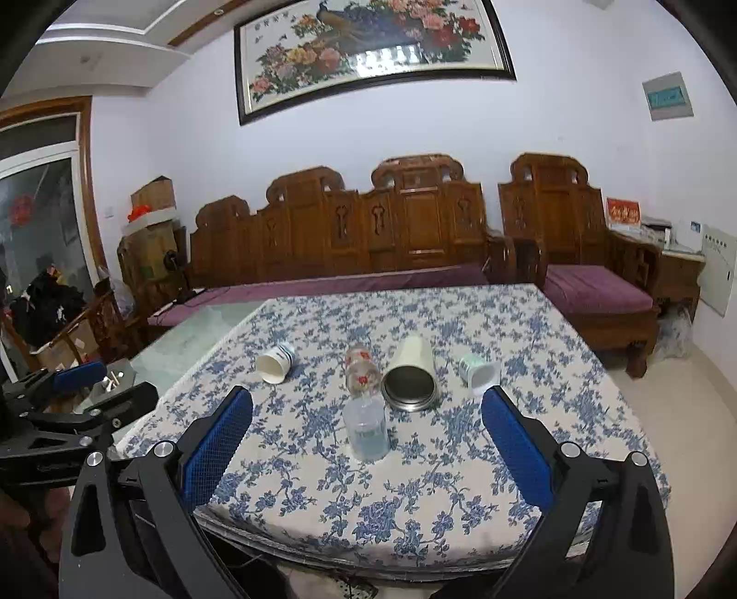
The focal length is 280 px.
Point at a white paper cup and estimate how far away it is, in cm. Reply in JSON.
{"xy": [275, 362], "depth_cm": 55.1}
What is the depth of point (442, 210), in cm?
146.3
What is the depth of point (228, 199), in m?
1.76
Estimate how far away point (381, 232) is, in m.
1.57
